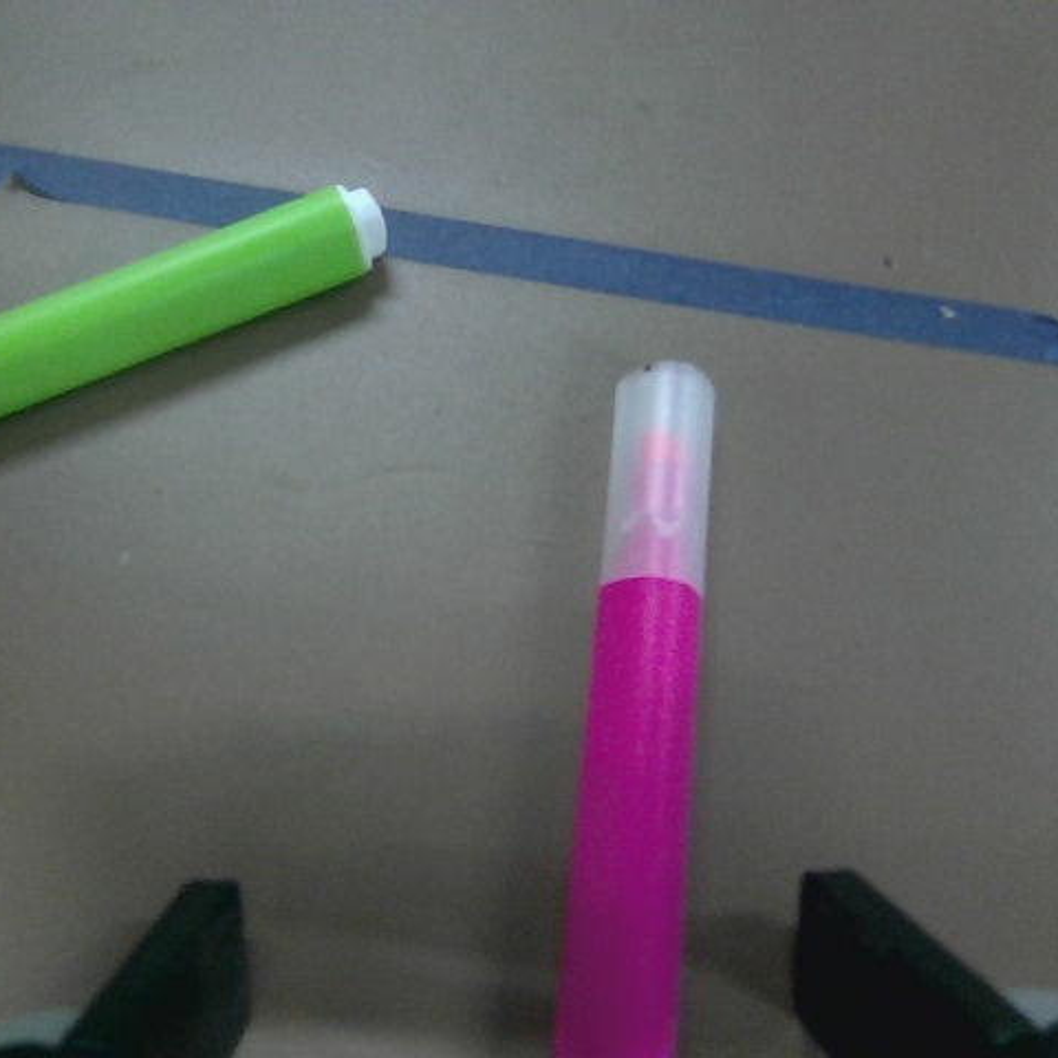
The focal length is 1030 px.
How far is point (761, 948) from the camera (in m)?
0.143
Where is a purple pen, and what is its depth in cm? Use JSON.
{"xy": [624, 931], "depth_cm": 13.5}
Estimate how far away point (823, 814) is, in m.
0.149
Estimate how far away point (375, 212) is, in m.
0.174
